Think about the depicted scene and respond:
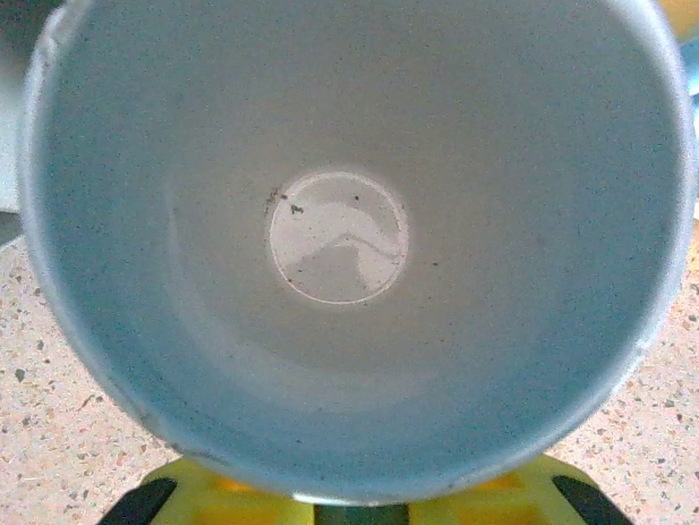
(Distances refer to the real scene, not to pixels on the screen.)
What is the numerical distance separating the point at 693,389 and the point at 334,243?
0.451 feet

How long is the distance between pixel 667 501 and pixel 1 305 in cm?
24.1

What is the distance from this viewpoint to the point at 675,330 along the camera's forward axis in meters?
0.16

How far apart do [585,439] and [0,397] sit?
0.20 meters

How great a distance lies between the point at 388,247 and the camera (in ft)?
0.47

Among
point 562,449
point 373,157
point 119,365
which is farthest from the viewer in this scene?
point 562,449

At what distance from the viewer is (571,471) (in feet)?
0.21

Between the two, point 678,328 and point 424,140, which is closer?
point 424,140

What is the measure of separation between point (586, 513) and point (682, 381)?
13.4cm

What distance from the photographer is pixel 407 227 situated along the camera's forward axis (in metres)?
0.14

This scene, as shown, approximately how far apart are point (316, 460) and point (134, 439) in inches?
4.97

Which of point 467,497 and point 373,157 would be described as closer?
point 467,497

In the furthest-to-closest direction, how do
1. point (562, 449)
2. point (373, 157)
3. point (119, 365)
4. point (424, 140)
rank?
point (562, 449)
point (373, 157)
point (424, 140)
point (119, 365)

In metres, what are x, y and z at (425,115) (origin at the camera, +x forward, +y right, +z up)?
(0.099, 0.017, 0.033)

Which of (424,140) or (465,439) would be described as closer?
(465,439)

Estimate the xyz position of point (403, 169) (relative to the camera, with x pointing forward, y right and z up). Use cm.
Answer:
(12.4, 1.5, 2.6)

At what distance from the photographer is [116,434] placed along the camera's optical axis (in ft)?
0.49

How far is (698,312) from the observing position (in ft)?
0.51

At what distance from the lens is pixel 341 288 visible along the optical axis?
0.14 m

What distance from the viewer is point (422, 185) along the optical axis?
0.396 feet

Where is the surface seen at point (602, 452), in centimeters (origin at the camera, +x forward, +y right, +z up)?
(15.2, 8.8, -6.7)

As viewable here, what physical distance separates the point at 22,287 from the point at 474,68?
16.2 centimetres

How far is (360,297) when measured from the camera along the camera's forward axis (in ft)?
0.47
